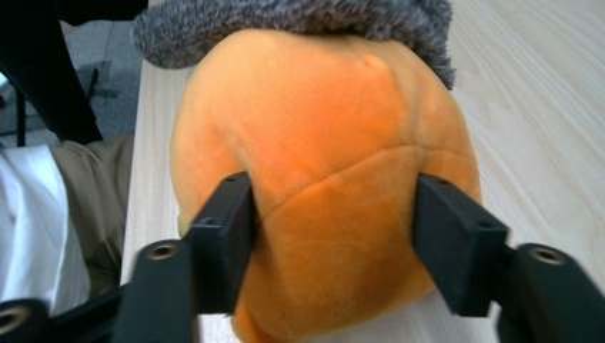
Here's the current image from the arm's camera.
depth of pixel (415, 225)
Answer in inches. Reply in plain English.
3.6 inches or so.
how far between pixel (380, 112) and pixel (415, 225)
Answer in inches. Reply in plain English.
Approximately 1.4 inches.
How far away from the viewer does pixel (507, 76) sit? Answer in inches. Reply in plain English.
Approximately 9.3 inches.
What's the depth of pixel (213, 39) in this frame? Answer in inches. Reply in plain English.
It's about 5.2 inches away.
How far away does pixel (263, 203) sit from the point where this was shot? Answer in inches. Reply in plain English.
3.3 inches or so.
